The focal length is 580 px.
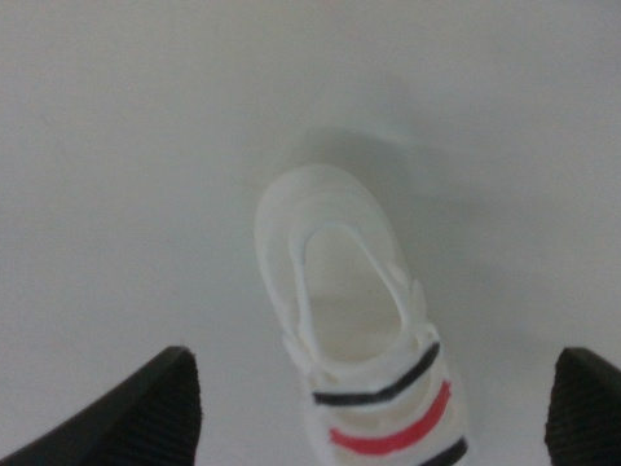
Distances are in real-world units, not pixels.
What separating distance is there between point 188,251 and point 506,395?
13.1 cm

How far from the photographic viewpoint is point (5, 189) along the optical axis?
20.2 cm

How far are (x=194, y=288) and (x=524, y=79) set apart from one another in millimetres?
140

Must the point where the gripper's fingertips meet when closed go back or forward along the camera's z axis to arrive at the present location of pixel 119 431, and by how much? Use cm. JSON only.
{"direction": "back", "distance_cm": 3.3}

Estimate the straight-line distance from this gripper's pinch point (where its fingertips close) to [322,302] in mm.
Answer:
85

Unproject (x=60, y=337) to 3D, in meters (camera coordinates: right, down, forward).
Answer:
(-0.087, 0.036, 0.208)

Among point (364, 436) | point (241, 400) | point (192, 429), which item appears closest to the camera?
point (192, 429)

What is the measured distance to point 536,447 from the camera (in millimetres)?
224

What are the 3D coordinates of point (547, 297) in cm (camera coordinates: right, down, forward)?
(9.0, 2.4, 21.9)

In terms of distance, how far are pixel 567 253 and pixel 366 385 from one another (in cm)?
9.8

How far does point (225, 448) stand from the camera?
216 millimetres

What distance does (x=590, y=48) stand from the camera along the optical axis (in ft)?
0.689

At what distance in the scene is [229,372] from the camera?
213mm

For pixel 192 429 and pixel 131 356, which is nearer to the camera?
pixel 192 429

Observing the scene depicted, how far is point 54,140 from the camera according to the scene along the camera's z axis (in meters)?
0.202

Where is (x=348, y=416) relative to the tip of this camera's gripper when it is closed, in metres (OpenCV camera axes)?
(-0.001, 0.024, 0.062)

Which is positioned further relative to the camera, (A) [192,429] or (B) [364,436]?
(B) [364,436]

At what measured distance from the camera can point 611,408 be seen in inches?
3.61

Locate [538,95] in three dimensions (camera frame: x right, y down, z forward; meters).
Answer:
(0.083, -0.050, 0.210)

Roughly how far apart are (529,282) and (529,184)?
0.037 metres

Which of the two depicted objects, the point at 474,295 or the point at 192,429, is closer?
the point at 192,429

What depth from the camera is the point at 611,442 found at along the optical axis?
0.302 ft

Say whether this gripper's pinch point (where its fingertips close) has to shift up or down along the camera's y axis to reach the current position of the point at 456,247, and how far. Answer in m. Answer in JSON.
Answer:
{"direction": "up", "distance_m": 0.027}

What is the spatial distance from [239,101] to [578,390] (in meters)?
0.144

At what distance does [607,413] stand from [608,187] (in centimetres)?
14.6

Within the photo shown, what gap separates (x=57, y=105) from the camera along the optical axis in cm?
20.1

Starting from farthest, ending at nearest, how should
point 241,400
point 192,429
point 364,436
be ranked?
point 241,400 → point 364,436 → point 192,429
